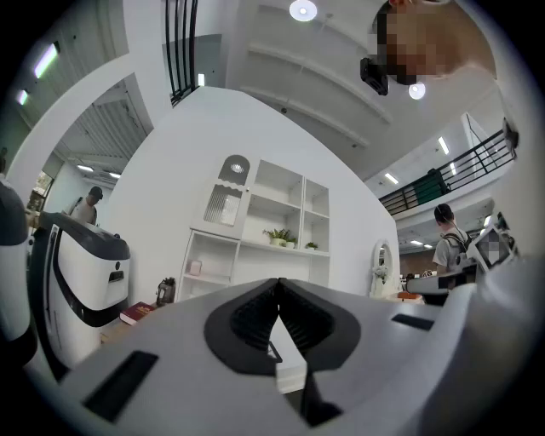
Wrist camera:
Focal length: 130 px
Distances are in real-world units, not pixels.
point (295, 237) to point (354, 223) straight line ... 40.9 inches
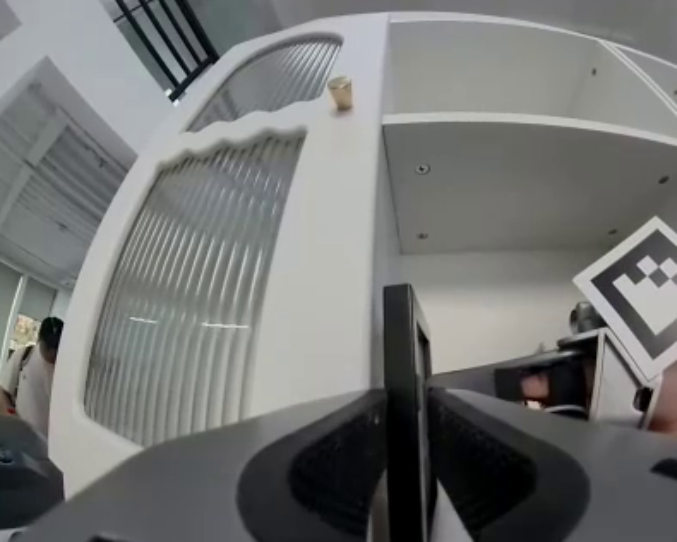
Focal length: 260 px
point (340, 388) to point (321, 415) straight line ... 1.1 inches
